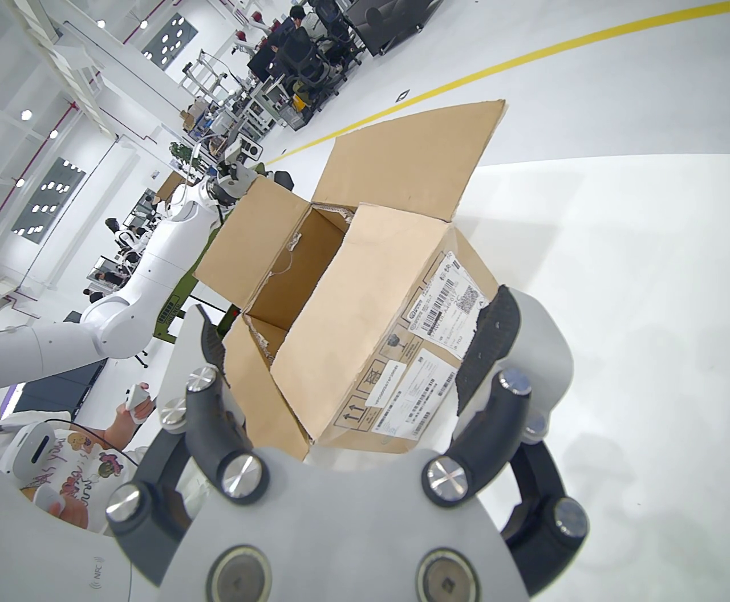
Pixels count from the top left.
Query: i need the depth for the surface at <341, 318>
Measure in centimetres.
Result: 27.6 cm.
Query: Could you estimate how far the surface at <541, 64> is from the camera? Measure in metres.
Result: 1.406 m.
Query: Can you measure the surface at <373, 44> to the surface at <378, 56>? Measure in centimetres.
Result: 33.9 cm.
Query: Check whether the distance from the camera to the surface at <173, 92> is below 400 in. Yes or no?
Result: Yes.
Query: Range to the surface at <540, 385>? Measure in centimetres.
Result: 7.4 cm.
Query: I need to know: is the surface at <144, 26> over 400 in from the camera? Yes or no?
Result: No.
